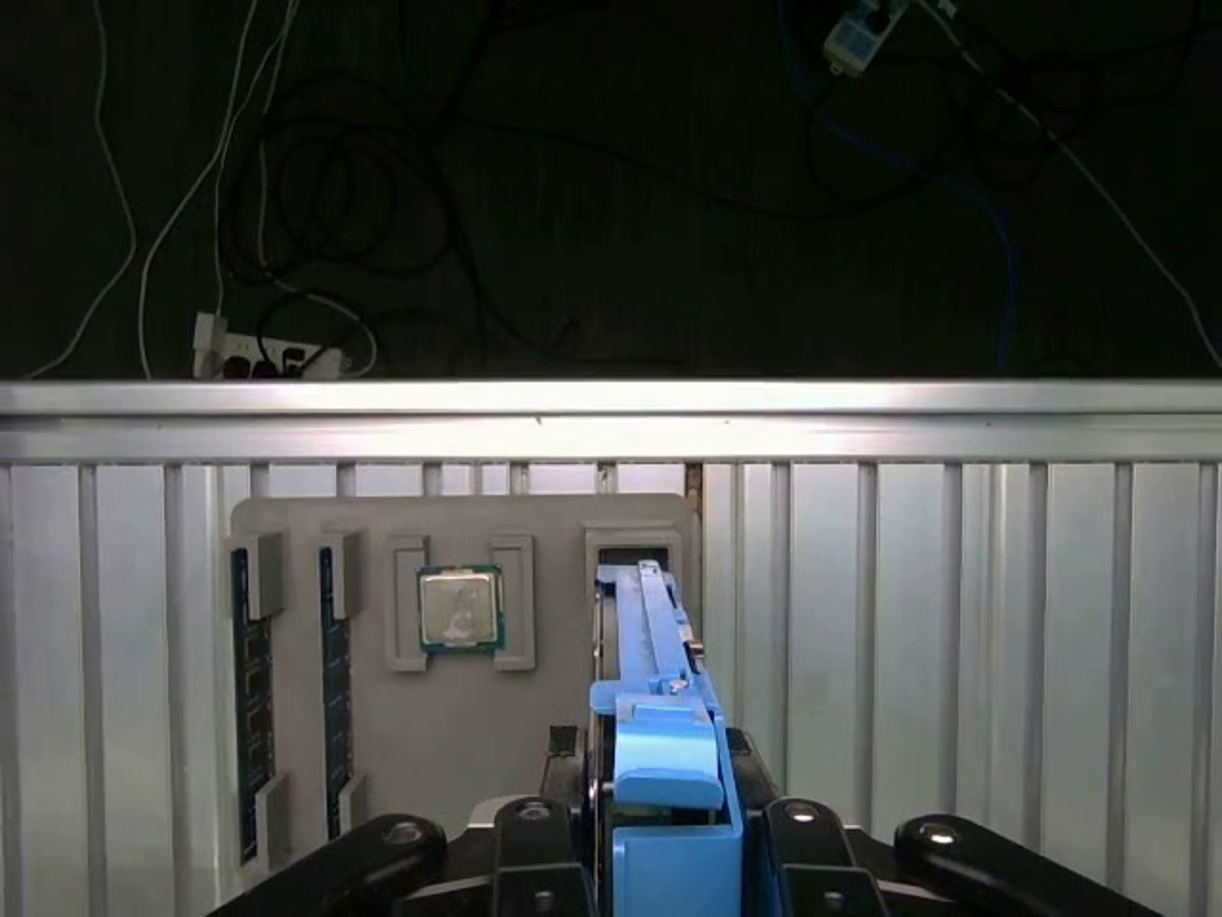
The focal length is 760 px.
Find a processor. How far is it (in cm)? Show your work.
Pixel: (461, 608)
Opposite edges: (460, 566), (460, 652)
Size in the image = 652 - 566 = 86 px
Actual size ≈ 3.7 cm
Distance from the camera = focal length * actual size / size in the image = 760 * 3.7 / 86 = 32.7 cm
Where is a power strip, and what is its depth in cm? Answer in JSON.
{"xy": [270, 352], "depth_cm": 115.6}
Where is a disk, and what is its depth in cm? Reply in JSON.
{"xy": [659, 755], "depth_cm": 12.3}
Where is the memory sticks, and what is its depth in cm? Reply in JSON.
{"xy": [251, 698], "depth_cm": 32.3}
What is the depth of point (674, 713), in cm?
13.5
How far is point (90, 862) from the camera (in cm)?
35.1
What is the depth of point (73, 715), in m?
0.348
